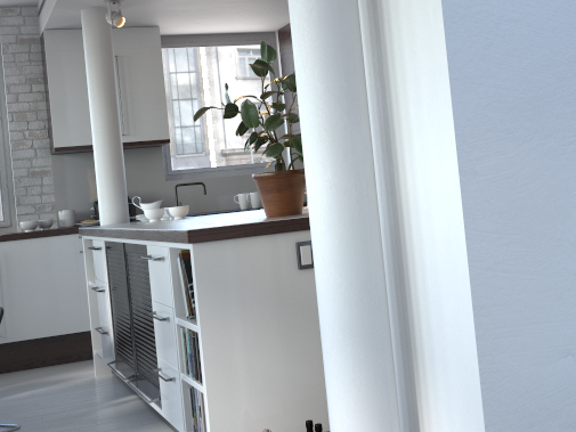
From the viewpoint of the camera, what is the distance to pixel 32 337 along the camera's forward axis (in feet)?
30.1

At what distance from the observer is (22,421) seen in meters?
6.95

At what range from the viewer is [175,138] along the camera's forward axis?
1026 cm

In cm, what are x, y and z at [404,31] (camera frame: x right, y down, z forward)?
(38, -61, 328)

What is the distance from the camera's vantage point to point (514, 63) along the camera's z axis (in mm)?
3081

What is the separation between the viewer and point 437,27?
305cm

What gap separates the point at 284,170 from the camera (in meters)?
5.12

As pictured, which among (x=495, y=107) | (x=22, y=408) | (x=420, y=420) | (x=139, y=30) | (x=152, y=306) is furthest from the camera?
(x=139, y=30)

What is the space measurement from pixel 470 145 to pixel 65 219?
7085 millimetres

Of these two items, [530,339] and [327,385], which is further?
[327,385]

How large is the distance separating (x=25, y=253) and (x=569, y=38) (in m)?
6.88

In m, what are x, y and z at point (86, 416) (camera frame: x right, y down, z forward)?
(-1.29, 1.29, 6.84)

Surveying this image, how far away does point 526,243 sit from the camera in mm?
3088

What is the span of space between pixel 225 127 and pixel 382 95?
6.99 meters

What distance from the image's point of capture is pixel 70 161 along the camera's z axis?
9.82 meters

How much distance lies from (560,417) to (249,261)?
1803 mm

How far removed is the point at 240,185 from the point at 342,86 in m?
6.98

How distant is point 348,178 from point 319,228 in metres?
0.19

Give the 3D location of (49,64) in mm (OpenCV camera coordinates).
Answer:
(-2138, -1377, 9356)

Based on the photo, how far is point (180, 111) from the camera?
33.7 ft

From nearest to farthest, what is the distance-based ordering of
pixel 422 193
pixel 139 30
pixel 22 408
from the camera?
1. pixel 422 193
2. pixel 22 408
3. pixel 139 30

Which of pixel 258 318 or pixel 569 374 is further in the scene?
pixel 258 318

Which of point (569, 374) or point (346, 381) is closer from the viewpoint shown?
point (569, 374)
